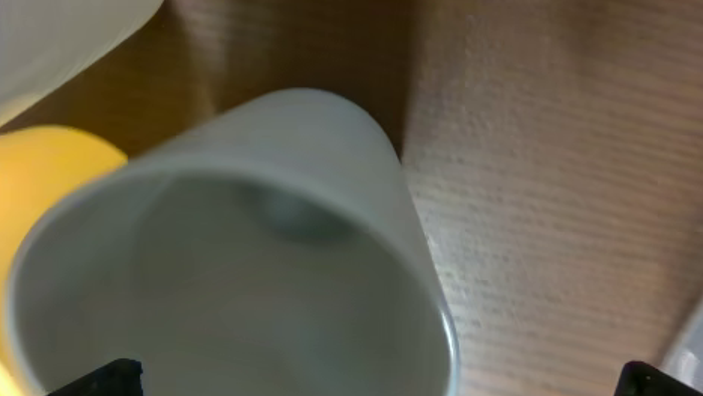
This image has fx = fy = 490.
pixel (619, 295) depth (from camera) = 0.168 m
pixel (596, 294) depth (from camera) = 0.168 m
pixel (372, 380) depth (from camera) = 0.113 m
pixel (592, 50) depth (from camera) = 0.133 m
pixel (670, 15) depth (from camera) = 0.127 m
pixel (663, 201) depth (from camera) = 0.150 m
